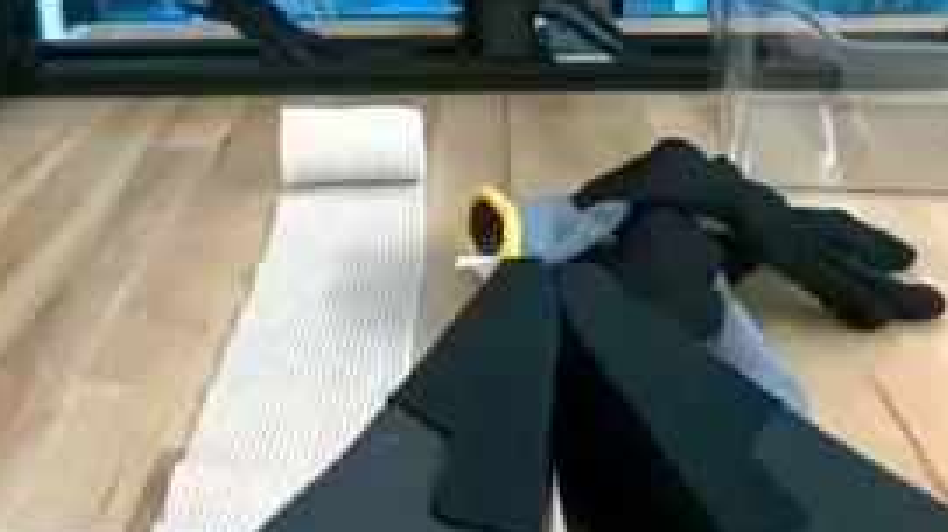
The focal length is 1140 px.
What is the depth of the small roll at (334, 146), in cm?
61.5
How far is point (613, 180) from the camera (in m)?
0.484
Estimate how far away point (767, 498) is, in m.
0.063
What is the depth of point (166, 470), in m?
0.390
